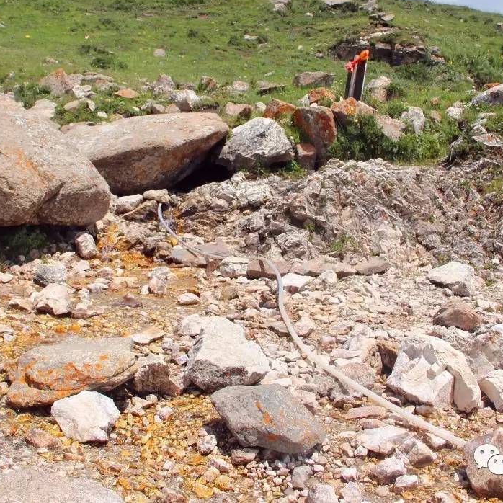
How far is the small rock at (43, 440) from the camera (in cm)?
459.0
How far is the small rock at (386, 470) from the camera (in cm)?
448.8
